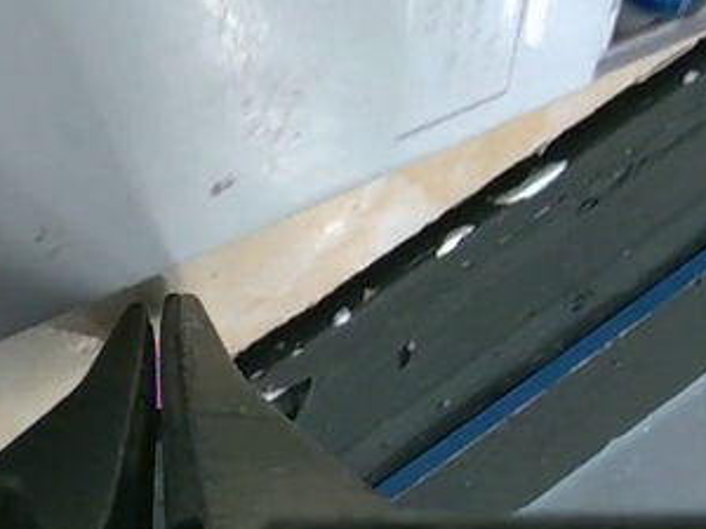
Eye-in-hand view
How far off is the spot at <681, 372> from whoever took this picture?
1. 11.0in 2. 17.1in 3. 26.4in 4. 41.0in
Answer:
1
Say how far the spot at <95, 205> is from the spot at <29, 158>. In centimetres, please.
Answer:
1.1cm
